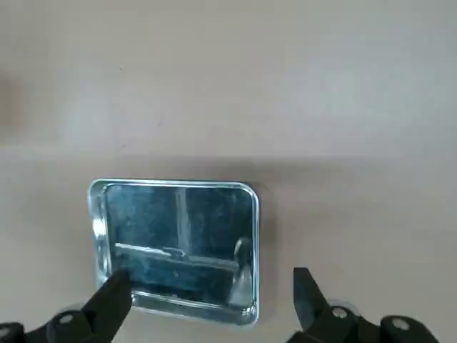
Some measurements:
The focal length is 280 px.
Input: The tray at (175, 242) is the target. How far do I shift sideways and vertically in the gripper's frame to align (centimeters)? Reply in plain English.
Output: It's 7.3cm left and 7.9cm down in the gripper's frame.
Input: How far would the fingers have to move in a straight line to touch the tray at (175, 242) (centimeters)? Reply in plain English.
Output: 27.2cm, roughly.
